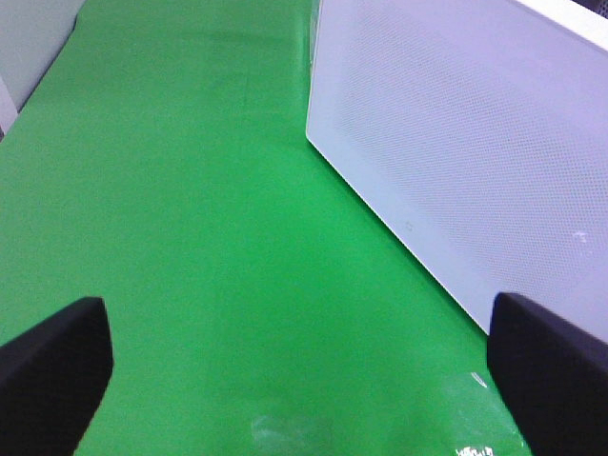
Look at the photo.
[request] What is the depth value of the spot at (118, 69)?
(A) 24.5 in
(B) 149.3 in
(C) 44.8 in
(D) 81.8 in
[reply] A
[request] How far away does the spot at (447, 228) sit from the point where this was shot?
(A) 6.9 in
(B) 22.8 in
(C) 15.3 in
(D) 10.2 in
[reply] C
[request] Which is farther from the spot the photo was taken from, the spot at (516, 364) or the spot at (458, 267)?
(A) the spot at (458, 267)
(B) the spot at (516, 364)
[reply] A
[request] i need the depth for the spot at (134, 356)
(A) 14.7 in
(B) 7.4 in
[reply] A
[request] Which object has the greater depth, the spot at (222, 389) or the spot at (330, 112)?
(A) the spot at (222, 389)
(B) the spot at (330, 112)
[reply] B
